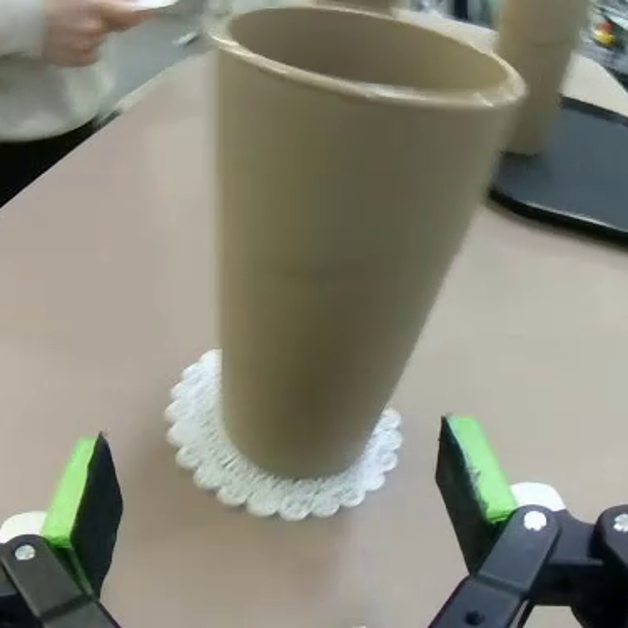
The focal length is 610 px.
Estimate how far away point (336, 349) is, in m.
0.173
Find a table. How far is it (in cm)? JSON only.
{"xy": [4, 326], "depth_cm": 25.9}
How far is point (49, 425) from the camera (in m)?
0.218
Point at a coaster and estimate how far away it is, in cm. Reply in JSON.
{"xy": [197, 431], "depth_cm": 22.7}
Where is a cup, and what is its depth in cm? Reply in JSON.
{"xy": [344, 259], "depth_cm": 15.3}
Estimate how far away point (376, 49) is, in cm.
20.1
